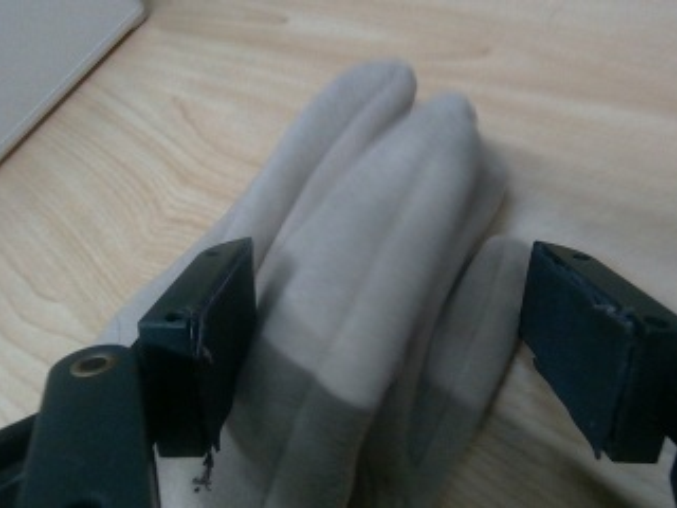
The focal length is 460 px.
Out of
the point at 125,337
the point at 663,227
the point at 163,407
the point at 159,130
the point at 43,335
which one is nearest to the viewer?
the point at 163,407

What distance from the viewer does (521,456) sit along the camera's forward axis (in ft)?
0.325

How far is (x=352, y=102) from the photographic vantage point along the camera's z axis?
140 millimetres

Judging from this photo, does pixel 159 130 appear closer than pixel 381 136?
No

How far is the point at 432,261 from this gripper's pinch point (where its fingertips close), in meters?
0.022

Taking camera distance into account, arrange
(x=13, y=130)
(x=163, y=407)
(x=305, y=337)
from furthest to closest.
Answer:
1. (x=13, y=130)
2. (x=305, y=337)
3. (x=163, y=407)

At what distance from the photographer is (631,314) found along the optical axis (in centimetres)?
6.5

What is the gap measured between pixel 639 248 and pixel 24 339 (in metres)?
0.199

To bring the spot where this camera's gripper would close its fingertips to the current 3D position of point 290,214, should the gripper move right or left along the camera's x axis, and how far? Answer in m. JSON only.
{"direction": "left", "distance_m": 0.023}

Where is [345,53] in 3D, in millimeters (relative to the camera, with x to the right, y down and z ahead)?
(3, -80, 184)

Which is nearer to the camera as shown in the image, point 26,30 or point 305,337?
point 305,337

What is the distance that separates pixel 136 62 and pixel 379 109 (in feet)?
0.540

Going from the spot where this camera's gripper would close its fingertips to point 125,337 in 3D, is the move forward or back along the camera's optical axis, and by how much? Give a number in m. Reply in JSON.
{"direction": "forward", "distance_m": 0.025}

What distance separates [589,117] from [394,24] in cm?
8.8

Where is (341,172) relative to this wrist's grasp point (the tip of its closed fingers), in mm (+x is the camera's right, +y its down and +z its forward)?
(-9, -29, 13)

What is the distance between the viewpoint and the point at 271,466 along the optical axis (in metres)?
0.085

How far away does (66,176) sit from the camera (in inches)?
8.17

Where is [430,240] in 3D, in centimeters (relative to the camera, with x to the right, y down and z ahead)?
(1.9, -0.3, 9.4)

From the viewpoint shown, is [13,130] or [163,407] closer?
[163,407]

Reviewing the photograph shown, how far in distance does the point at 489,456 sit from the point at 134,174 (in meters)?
0.169

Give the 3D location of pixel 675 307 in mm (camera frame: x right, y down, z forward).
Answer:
(76, 12, 102)

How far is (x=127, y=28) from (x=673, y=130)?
25.7 cm

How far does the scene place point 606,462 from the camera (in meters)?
0.094

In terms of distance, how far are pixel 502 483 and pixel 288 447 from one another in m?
0.048

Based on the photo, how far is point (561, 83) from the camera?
0.142 m

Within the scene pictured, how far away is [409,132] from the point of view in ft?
0.362

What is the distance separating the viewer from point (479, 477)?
0.318 ft
